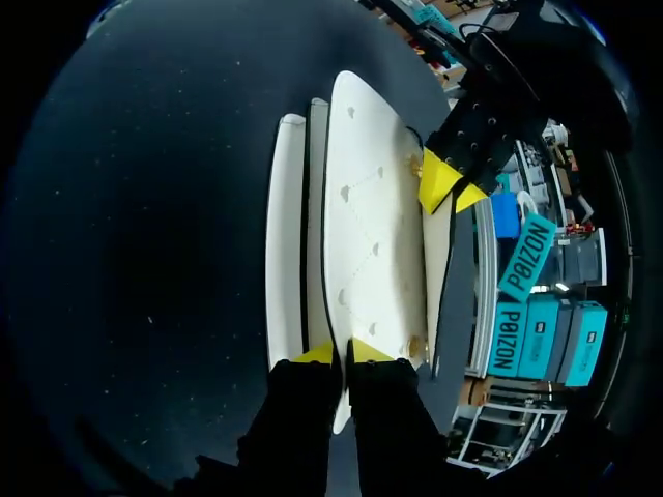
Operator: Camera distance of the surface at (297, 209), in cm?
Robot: 13.5 centimeters
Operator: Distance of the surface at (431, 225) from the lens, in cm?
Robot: 16.0 centimeters
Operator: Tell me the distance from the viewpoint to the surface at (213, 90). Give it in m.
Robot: 0.097 meters
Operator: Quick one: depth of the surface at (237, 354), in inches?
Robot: 4.3 inches
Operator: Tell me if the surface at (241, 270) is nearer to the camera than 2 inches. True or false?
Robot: False
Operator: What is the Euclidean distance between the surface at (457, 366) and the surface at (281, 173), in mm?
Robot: 460 millimeters
